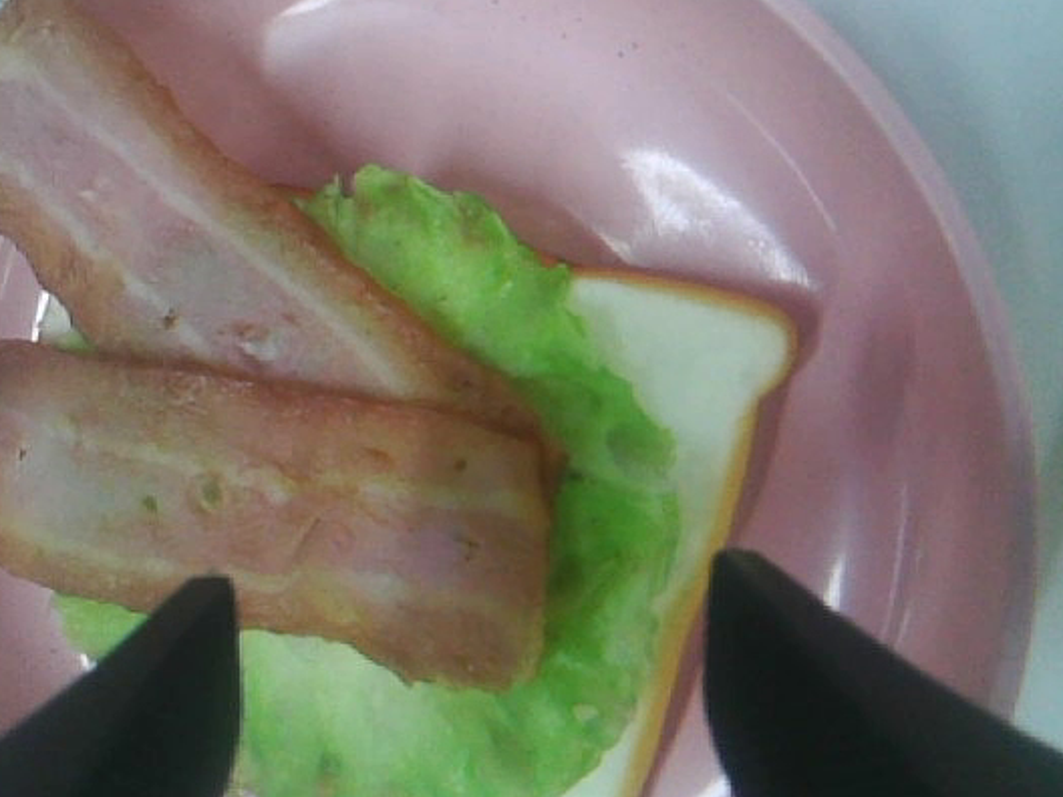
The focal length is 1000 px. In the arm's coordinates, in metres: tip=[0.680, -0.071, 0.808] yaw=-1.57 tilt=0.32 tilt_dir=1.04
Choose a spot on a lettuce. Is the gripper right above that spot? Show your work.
Lettuce: pixel (357, 755)
Spot straight below the gripper: (514, 529)
Error right in the image ≈ -0.027 m
Error up in the image ≈ -0.046 m
Image right, in the arm's axes = (cos(yaw), sin(yaw)) = (cos(-1.57), sin(-1.57)) = (0.001, -1.000)
Image up, in the arm's axes = (-sin(yaw), cos(yaw)) = (1.000, 0.001)
Move = error right * image right + error up * image up = -0.027 * (0.001, -1.000) + (-0.046) * (1.000, 0.001) = (-0.046, 0.027) m
Goal = tip + move = (0.680, -0.071) + (-0.046, 0.027) = (0.634, -0.044) m
Length of the move = sqrt((-0.046)^2 + 0.027^2) = 0.053 m
Lined up (within 0.02 m)? 0.053 >= 0.02, so no
